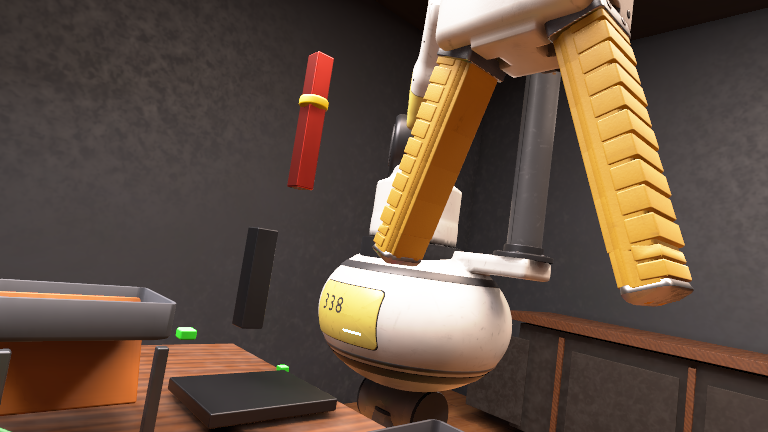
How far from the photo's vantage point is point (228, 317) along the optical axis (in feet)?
8.031

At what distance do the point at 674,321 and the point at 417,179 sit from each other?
9.851 ft

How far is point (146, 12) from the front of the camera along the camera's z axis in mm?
2141

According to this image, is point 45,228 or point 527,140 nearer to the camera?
point 527,140

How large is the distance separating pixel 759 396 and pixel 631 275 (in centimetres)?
246.8

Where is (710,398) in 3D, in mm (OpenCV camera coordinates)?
(1472, 823, 2047)

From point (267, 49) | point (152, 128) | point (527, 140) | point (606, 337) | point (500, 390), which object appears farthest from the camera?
point (500, 390)

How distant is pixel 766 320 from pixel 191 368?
285.1 cm

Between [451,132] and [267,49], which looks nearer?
[451,132]

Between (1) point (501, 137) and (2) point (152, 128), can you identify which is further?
(1) point (501, 137)

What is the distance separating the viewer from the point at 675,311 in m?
2.663

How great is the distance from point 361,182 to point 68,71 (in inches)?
65.97

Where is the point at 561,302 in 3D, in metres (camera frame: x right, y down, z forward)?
(1.239, 0.604, 3.167)

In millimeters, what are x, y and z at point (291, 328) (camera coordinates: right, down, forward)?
(-553, 672, 2711)

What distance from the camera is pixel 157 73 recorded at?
2.180 metres

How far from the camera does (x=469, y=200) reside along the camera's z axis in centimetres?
384.0

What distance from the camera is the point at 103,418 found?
46.0 cm

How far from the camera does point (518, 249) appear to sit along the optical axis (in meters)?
0.672

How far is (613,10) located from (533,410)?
286.5 centimetres

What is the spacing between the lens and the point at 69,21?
1.941 metres

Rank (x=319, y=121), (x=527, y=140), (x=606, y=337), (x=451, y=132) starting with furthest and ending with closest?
1. (x=606, y=337)
2. (x=527, y=140)
3. (x=319, y=121)
4. (x=451, y=132)

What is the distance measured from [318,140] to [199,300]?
2054mm

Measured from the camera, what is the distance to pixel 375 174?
123.08 inches
